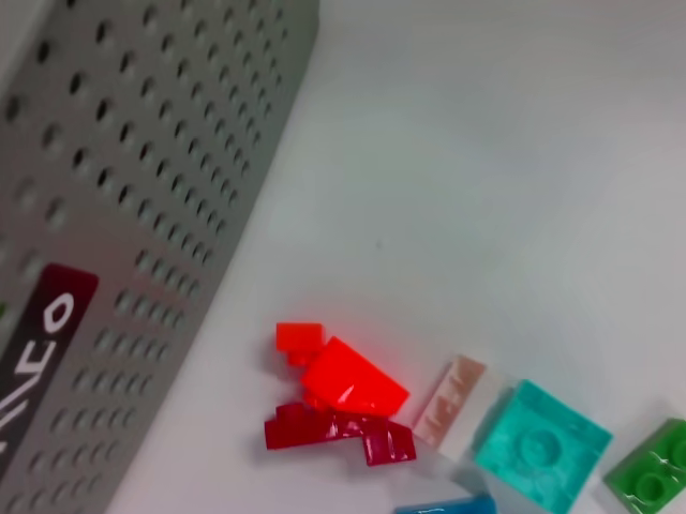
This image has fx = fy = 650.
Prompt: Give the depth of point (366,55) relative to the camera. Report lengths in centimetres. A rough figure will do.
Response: It's about 25 cm away.

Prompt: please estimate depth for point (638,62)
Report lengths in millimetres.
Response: Close to 243 mm.

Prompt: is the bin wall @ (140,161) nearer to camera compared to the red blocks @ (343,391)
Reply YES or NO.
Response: YES

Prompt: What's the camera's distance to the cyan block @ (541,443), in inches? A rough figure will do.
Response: It's 8 in away.

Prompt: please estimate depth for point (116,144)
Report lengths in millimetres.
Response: About 128 mm from the camera.

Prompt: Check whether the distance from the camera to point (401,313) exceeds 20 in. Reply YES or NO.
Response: NO

